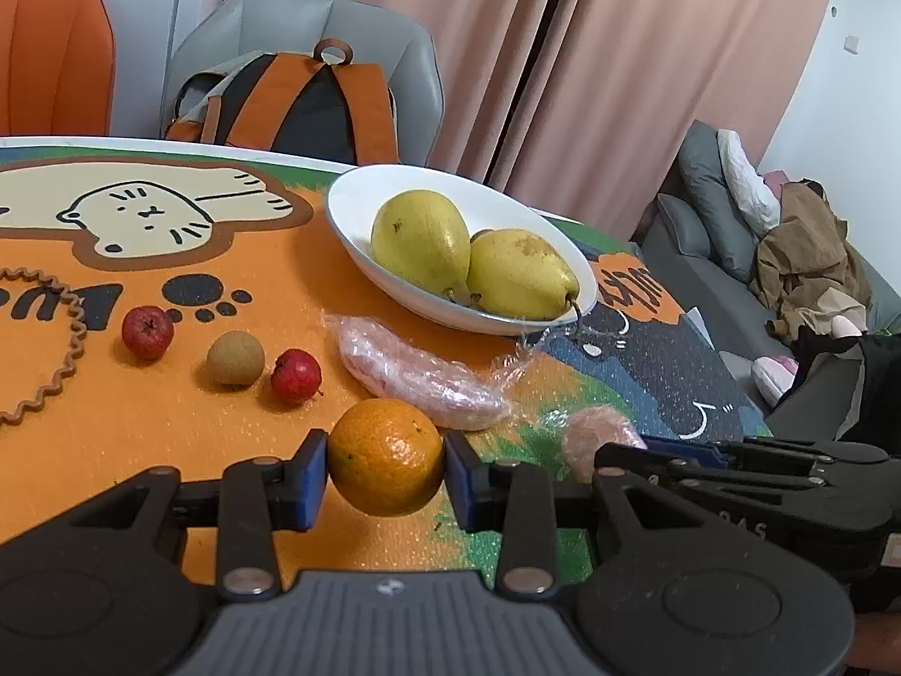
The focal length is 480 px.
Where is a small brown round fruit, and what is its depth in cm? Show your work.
Position in the image: (234, 355)
Edge pixels: (206, 358), (265, 358)
Span in pixels = 265 − 206 = 59 px
Real span ≈ 2.8 cm
Depth = focal length × real span / span in pixels = 480 × 2.8 / 59 = 22.8 cm
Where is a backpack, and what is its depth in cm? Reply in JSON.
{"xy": [295, 104], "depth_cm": 64.5}
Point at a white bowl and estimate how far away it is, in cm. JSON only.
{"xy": [355, 196], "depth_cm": 34.3}
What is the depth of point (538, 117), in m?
1.507
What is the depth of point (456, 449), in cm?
13.0
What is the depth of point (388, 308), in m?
0.303
